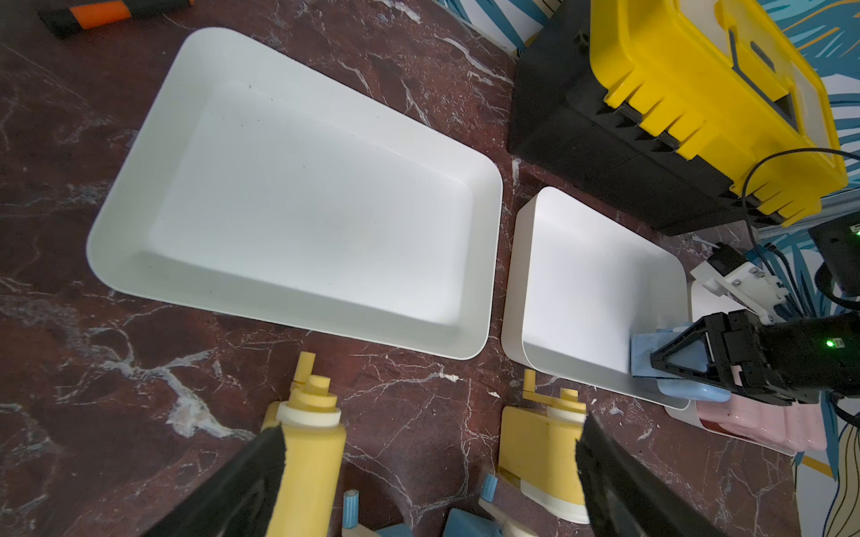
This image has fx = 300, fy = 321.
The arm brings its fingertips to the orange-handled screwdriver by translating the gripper 0.240 m to the left, 0.139 m up and 0.197 m forward.
